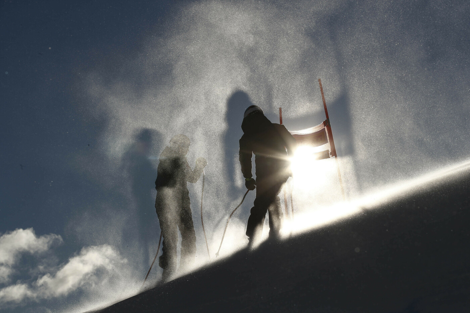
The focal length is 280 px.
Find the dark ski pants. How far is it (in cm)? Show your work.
Pixel: (170, 227)
Edge pixels: (172, 189), (175, 271)
Size in the image = √((175 - 172)² + (271 - 189)²) = 82 px
Real size ≈ 89.7 cm
Depth = focal length · real size / size in the image = 280 · 89.7 / 82 = 306.3 cm
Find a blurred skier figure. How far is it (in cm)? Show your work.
Pixel: (176, 203)
Edge pixels: (169, 279), (179, 134)
Size in the image = √((179 - 169)² + (279 - 134)²) = 145 px
Real size ≈ 162.1 cm
Depth = focal length · real size / size in the image = 280 · 162.1 / 145 = 313.0 cm
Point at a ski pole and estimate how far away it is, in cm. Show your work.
Pixel: (201, 214)
Edge pixels: (202, 170), (209, 260)
Size in the image = √((209 - 202)² + (260 - 170)²) = 90 px
Real size ≈ 124.0 cm
Depth = focal length · real size / size in the image = 280 · 124.0 / 90 = 385.8 cm
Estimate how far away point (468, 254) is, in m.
1.029
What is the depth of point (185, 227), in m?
3.060
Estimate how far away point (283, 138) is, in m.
2.803
